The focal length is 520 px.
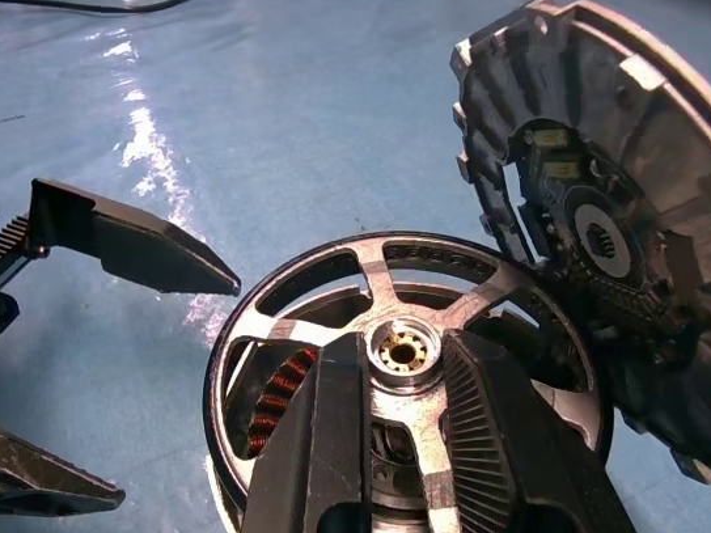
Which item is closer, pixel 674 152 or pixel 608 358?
pixel 674 152

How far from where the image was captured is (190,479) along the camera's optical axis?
0.157m

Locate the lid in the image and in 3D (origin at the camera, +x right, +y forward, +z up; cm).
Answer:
(619, 231), at (4.6, 9.0, 0.6)

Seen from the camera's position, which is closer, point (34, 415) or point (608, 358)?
point (608, 358)

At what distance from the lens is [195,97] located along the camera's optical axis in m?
0.338

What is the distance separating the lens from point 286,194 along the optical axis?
0.256m

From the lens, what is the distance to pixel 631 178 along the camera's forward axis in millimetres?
81

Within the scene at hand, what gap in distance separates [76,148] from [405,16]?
27.7 cm

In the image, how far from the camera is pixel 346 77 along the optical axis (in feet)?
1.144

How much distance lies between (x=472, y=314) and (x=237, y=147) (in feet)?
0.713

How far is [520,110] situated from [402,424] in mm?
63

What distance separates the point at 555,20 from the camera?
81mm

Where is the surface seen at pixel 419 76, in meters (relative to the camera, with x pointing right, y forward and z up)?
(0.042, 0.346, 0.125)

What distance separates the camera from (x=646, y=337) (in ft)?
0.310

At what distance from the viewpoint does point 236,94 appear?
13.28 inches

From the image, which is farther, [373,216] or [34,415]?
[373,216]

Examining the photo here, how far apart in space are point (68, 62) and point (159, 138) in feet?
0.519

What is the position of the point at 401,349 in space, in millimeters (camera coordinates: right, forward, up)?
(9, 101, -16)
